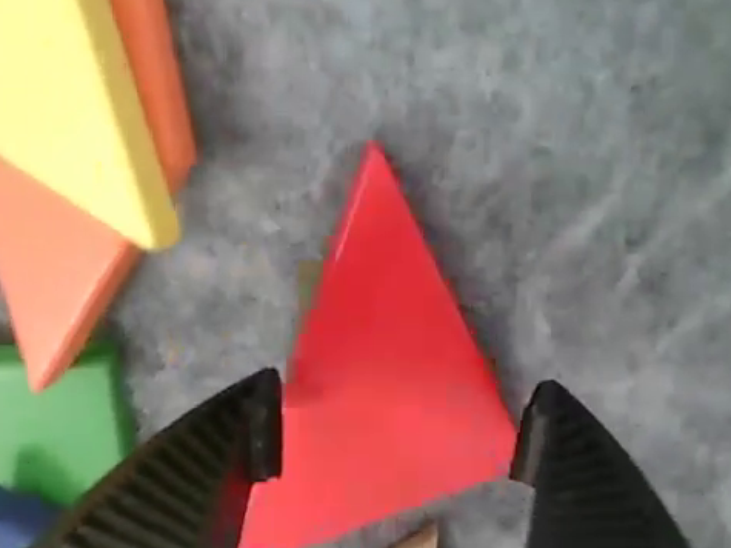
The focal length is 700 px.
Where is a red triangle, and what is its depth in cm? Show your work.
Location: (396, 422)
Opposite edges: (294, 353), (509, 414)
Apparent span = sqrt((509 - 294)**2 + (414 - 353)**2) = 223 px
Real span ~ 4.1 cm
Depth = focal length * real span / apparent span = 700 * 4.1 / 223 = 12.9 cm
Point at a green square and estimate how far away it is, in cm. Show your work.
Location: (51, 442)
Opposite edges: (13, 347), (33, 491)
Apparent span = sqrt((33 - 13)**2 + (491 - 347)**2) = 145 px
Real span ~ 2.9 cm
Depth = focal length * real span / apparent span = 700 * 2.9 / 145 = 14.0 cm
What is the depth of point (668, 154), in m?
0.113
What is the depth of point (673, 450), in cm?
13.6
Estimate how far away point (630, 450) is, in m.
0.137
